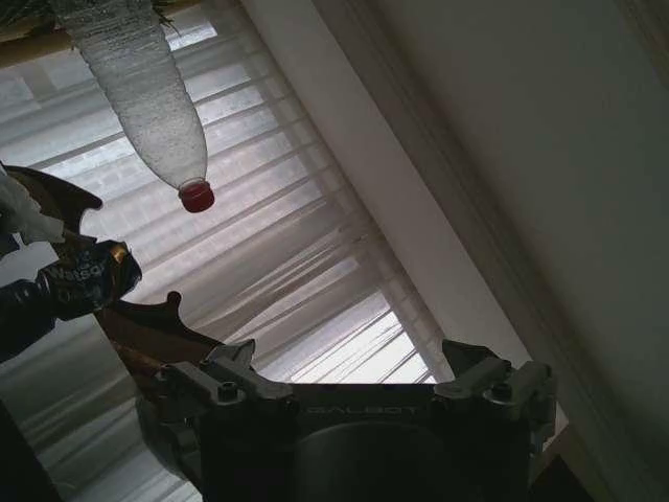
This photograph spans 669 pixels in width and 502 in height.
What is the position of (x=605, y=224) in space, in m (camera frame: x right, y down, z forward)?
(1.128, -0.120, 1.657)

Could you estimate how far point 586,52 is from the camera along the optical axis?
1.389m

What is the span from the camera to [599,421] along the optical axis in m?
2.080

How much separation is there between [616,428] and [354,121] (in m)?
2.143

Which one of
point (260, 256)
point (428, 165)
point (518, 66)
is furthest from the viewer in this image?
point (260, 256)

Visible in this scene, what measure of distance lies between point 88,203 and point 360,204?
1.703 metres

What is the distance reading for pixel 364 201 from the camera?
9.083 feet

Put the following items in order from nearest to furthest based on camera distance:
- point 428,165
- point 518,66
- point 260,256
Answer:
point 518,66 < point 428,165 < point 260,256

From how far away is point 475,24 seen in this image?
5.533 feet

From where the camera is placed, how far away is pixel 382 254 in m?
2.904

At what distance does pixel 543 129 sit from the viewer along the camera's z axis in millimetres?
1675

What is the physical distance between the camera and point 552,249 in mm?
1954

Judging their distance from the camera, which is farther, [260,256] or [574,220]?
[260,256]

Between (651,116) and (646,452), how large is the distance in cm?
180.2

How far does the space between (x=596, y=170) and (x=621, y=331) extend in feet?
2.611

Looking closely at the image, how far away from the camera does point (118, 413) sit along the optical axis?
2.172 metres

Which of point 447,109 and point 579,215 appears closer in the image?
point 579,215

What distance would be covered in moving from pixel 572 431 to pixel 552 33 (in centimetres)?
182.4

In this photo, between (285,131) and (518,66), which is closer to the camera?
(518,66)

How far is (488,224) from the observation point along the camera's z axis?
2.089 metres

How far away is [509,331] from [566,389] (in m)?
0.385

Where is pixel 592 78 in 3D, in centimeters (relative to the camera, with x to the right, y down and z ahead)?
(91.9, -61.3, 141.9)

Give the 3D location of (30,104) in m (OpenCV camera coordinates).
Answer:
(-1.727, -0.863, 2.330)
